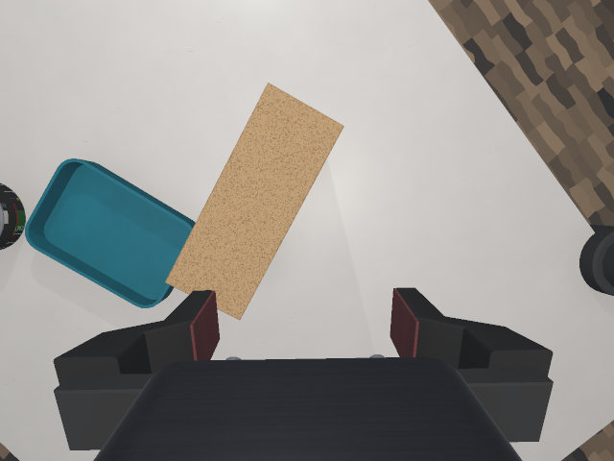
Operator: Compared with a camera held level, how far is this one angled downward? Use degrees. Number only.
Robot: 85
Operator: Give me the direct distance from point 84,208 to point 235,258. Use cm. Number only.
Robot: 25.1
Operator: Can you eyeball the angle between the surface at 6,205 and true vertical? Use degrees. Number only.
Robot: 0
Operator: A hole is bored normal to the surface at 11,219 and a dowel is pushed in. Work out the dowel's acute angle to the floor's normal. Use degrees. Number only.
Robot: 90
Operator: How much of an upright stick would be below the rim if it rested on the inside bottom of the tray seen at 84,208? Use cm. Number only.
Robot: 2.1
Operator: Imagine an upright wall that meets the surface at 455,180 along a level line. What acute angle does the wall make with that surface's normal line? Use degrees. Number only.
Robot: 0
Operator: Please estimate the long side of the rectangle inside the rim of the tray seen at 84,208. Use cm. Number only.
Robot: 16.6
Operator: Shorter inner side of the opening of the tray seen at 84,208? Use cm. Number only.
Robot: 11.0
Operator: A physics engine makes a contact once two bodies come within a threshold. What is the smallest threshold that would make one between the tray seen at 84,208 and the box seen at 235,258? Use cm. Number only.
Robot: 2.1
